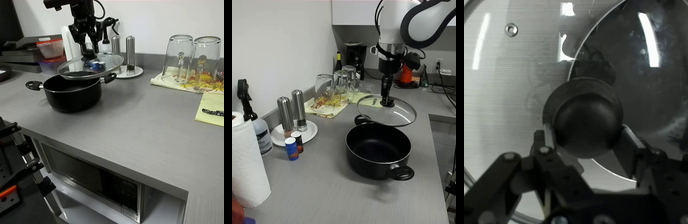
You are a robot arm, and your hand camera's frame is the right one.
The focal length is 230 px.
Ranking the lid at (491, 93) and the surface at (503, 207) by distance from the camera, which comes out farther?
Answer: The lid at (491, 93).
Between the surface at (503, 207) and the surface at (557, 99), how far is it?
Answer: 8 centimetres.
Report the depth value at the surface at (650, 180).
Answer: 10 centimetres.
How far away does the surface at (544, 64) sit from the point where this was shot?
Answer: 37 centimetres.
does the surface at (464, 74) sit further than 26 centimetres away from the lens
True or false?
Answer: True.
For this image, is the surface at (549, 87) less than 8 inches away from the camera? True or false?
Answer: False.
